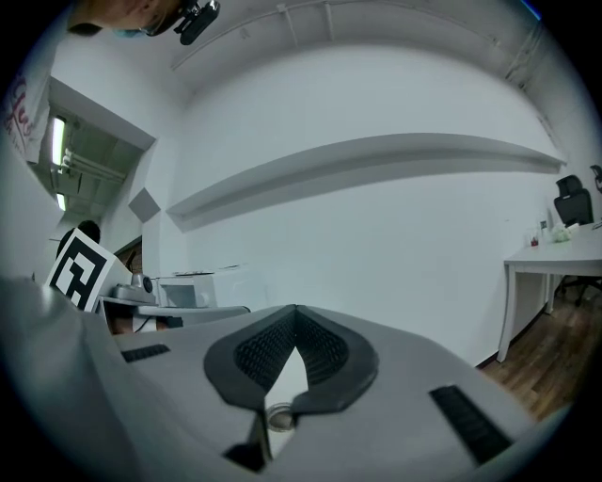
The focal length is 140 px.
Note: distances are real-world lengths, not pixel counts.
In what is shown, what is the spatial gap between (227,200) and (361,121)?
0.864 m

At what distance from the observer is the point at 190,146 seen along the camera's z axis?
2.605 ft

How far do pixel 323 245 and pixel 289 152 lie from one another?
1.495 ft

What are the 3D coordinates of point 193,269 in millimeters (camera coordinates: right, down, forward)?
(-756, 225, 866)

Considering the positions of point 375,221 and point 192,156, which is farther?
point 192,156

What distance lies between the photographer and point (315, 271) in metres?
0.661

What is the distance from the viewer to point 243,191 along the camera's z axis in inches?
31.93

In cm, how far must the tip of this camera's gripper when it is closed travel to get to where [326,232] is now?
58.1

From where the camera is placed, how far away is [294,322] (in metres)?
0.100

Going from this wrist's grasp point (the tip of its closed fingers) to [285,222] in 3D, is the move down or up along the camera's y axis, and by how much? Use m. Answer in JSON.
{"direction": "up", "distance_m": 0.132}

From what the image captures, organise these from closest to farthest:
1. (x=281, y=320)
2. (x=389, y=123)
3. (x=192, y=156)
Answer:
(x=281, y=320) < (x=389, y=123) < (x=192, y=156)

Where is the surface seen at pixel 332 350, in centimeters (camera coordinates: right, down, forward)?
(1.8, 6.2, 6.6)

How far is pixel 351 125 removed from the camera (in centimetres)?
52.7

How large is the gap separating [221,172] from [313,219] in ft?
1.811

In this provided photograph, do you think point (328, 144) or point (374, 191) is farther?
point (374, 191)

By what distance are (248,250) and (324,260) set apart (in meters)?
0.414

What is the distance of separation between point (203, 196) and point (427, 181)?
127.7 cm

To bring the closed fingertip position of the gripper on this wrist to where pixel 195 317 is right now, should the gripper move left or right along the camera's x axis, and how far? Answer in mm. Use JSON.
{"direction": "left", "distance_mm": 73}

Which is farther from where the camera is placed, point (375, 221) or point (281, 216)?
point (281, 216)

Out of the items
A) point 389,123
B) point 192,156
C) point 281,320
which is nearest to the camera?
point 281,320

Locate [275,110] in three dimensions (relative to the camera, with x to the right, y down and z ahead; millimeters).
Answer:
(-136, -707, 629)

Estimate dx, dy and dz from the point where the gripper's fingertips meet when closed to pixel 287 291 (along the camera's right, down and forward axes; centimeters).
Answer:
(-5.4, 21.3, 57.8)

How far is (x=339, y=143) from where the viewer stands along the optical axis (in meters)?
0.543

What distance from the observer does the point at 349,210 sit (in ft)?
2.133

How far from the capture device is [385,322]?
552mm

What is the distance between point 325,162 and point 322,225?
32.7 centimetres

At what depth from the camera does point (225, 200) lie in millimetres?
841
